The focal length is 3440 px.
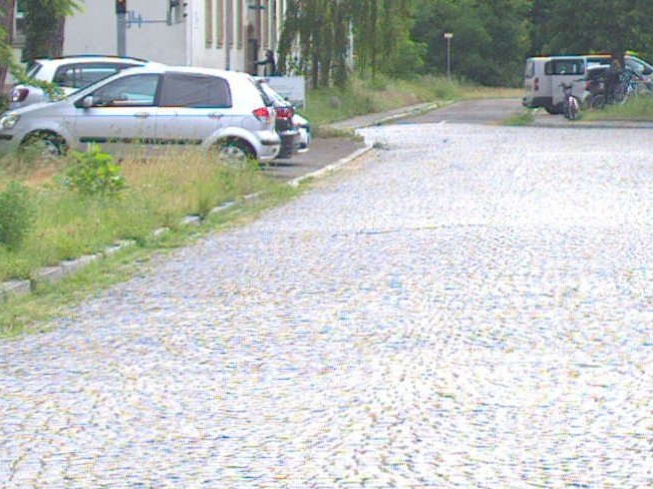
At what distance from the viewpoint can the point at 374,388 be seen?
16.4 meters

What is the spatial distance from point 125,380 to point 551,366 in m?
2.21

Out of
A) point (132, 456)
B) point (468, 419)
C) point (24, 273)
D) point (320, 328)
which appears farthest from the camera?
point (24, 273)

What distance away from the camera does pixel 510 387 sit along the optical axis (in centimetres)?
1629

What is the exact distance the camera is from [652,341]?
19348 mm

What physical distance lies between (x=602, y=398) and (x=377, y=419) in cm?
138

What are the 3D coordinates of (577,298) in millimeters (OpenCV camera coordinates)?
(1663, 352, 22775)

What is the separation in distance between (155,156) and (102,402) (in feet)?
71.3

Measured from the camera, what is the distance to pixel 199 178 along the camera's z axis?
37.0 meters

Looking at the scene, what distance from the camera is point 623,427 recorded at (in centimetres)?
1450

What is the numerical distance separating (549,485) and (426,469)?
29.4 inches

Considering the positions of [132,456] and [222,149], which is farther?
[222,149]

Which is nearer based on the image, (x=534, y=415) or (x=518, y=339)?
(x=534, y=415)

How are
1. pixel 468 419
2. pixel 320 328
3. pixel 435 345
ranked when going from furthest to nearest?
1. pixel 320 328
2. pixel 435 345
3. pixel 468 419

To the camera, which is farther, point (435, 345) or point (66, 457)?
point (435, 345)

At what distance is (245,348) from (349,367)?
1.55 m

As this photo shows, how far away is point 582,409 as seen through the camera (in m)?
15.2

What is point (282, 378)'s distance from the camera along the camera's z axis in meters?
17.1

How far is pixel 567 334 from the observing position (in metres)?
19.7

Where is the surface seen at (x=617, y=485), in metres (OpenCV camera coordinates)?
(1.05, 0.86, 12.38)

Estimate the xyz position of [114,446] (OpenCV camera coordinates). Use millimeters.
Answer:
(-863, 820, 14223)

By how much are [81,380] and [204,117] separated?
27.8 metres

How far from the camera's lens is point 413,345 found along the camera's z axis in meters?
19.0
